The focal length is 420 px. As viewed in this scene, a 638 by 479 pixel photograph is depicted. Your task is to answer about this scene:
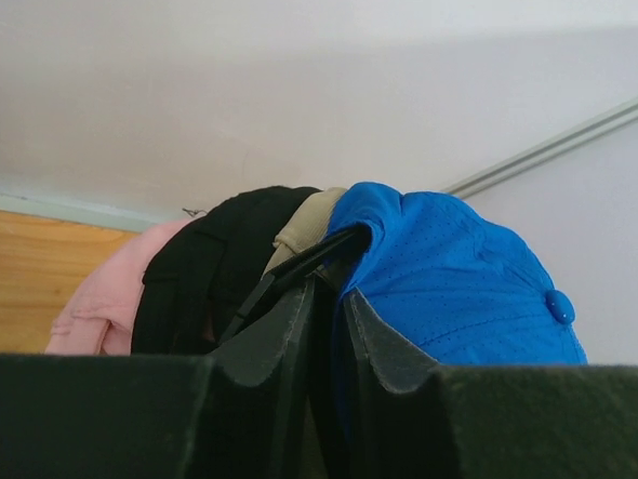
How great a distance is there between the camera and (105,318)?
0.16 m

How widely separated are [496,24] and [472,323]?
1.457 feet

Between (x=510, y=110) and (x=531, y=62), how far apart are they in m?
0.10

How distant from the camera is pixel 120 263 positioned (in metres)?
0.18

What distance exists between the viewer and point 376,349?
87 millimetres

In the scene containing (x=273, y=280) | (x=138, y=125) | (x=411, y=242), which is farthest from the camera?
(x=138, y=125)

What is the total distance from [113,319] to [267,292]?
0.233ft

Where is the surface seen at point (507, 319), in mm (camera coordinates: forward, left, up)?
(146, -66, -28)

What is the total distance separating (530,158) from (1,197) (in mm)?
833

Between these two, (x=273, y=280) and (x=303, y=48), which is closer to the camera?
(x=273, y=280)

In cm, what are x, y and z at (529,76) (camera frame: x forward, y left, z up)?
(56.6, -28.7, 22.3)

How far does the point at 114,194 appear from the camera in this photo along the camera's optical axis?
1.938 ft

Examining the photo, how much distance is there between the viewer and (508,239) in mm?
178

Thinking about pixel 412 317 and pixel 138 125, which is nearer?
pixel 412 317

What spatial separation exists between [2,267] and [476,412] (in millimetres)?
582

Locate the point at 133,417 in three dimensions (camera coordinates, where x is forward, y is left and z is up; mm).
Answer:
(33, 14, -14)

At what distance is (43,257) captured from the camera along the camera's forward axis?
1.707 ft

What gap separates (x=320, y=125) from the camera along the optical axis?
1.827ft

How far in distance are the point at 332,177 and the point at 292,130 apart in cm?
16.1

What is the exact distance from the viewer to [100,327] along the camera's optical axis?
0.521 feet

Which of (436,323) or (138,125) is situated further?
(138,125)

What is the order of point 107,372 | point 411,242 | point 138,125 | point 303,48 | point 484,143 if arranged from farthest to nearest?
1. point 484,143
2. point 138,125
3. point 303,48
4. point 411,242
5. point 107,372

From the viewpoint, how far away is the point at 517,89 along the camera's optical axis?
1.921 feet
